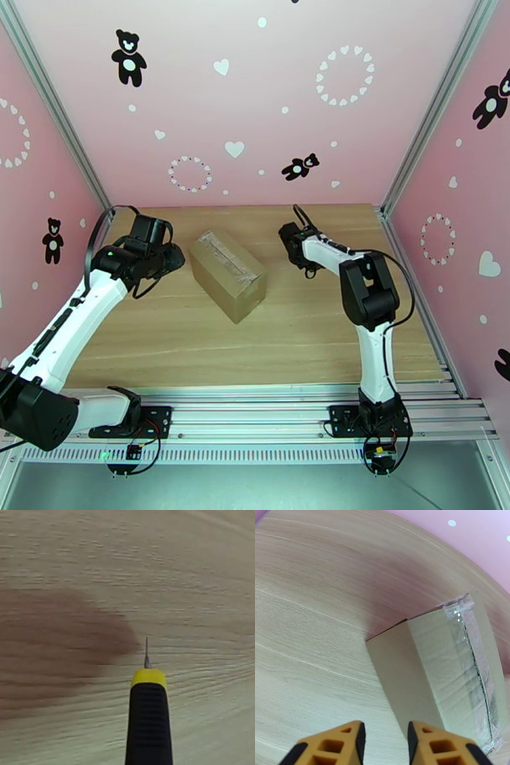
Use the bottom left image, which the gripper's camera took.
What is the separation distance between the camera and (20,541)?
139 millimetres

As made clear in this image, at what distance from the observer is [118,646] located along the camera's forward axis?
0.171 metres

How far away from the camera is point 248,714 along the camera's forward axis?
257 millimetres

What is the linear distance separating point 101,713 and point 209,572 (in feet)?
0.405

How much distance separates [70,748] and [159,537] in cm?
12.4

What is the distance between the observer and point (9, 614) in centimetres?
13.4

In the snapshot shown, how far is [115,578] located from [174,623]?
4.7 cm

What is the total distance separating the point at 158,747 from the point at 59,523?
4.20 inches

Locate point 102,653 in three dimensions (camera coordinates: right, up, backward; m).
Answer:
(-0.011, -0.007, -0.165)

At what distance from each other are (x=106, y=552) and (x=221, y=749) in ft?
0.481

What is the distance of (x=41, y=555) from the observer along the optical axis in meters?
0.146

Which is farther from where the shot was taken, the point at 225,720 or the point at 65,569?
the point at 225,720

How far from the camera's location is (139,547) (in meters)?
0.187

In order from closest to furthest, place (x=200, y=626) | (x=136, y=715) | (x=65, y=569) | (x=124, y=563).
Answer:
1. (x=136, y=715)
2. (x=65, y=569)
3. (x=124, y=563)
4. (x=200, y=626)

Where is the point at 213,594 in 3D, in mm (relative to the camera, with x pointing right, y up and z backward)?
(56, 29, -232)

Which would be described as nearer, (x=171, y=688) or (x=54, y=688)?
(x=54, y=688)

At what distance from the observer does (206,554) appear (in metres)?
0.232

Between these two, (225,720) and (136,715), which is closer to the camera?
(136,715)

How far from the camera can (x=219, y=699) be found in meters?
0.229

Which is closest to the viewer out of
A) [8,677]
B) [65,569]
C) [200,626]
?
[8,677]

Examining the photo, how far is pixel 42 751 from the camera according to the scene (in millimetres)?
138

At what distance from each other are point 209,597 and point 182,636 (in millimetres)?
41

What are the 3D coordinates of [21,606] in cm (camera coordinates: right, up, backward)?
(-4.2, 1.3, -13.8)
